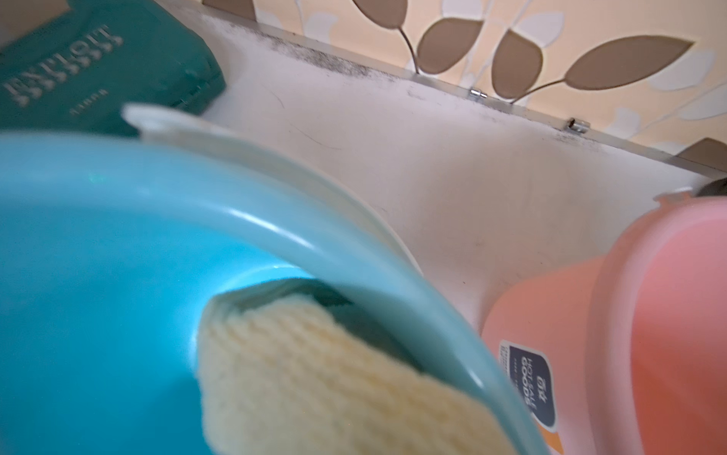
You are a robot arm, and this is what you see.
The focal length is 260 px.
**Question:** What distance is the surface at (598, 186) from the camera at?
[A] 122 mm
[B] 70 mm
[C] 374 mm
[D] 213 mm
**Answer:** [C] 374 mm

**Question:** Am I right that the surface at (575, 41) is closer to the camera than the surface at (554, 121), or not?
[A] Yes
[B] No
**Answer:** [A] Yes

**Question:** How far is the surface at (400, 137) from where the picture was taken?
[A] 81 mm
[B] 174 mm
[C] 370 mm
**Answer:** [C] 370 mm

